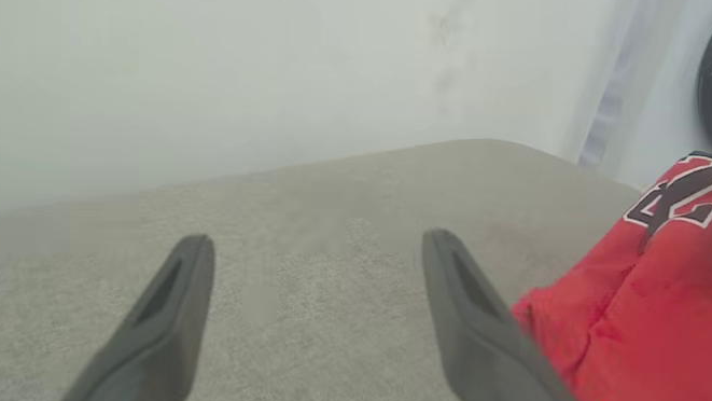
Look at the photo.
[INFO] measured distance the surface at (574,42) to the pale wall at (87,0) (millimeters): 875
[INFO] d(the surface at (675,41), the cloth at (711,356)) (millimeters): 1016
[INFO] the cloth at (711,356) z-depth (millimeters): 254
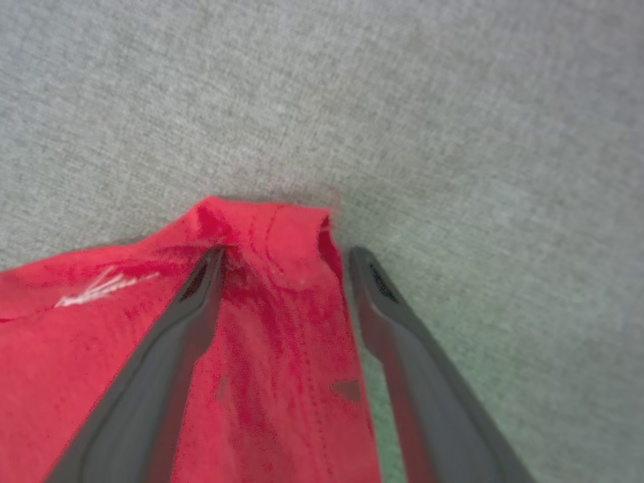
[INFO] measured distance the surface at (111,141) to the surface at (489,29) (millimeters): 105
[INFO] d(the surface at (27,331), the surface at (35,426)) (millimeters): 31
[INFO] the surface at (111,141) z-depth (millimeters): 80
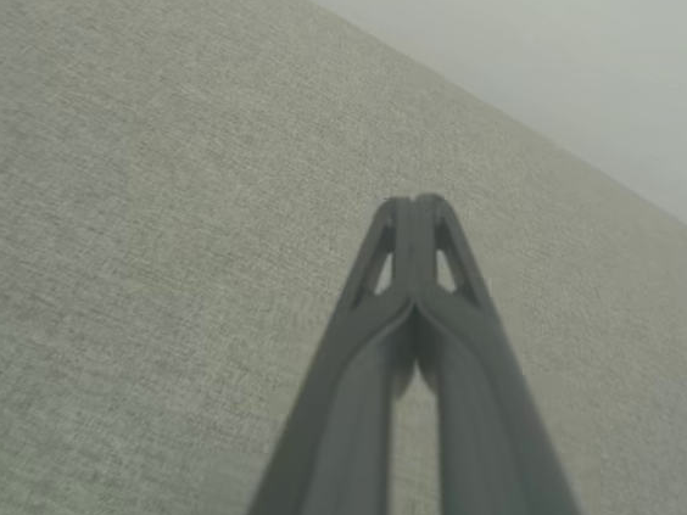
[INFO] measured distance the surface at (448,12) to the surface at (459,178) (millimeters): 337
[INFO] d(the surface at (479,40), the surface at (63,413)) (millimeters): 555
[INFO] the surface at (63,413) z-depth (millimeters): 180
